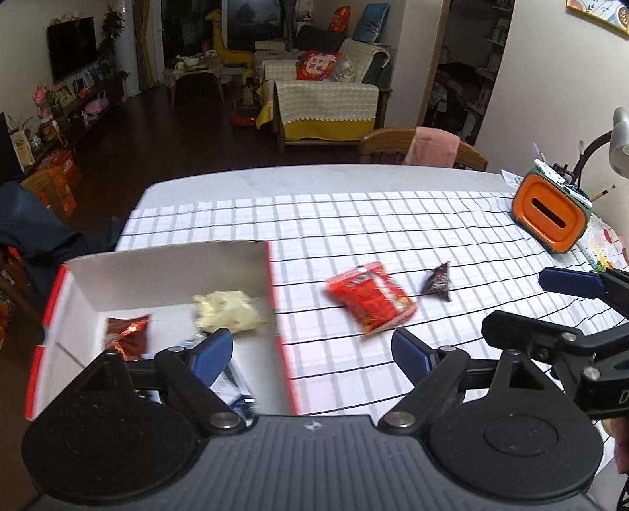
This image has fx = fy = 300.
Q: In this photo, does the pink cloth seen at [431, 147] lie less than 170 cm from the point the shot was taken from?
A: yes
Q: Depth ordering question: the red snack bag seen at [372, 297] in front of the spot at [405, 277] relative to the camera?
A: yes
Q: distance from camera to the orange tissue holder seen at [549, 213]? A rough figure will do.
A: 51 cm
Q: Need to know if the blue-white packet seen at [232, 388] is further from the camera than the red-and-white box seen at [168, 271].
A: no
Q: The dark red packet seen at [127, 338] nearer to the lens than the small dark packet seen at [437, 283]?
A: yes
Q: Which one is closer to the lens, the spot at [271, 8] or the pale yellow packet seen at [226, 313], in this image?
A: the pale yellow packet seen at [226, 313]
